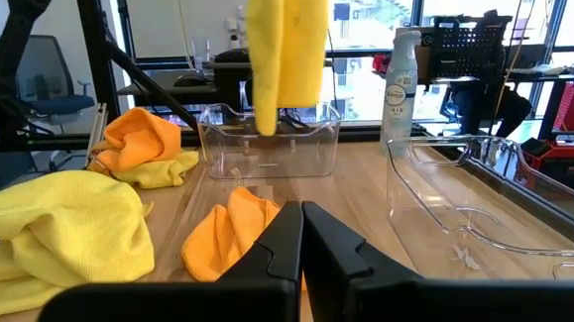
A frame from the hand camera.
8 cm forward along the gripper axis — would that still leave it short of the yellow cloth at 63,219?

Yes.

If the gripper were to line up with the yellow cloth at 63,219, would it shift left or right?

It's left for the yellow cloth at 63,219.

